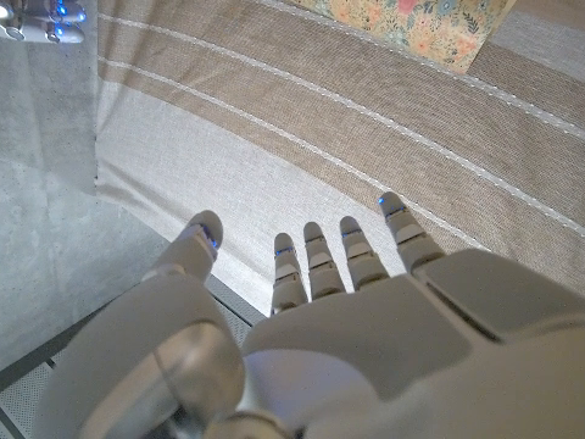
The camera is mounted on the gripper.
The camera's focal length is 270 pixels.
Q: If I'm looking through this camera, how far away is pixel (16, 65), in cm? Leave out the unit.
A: 72.2
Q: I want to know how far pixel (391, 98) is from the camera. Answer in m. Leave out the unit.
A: 0.546
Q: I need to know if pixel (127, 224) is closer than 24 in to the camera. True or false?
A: false
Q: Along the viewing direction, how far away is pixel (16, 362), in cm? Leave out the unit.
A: 115.0
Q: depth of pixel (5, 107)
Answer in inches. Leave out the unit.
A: 29.1
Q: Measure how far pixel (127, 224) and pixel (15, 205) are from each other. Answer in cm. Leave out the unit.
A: 48.2
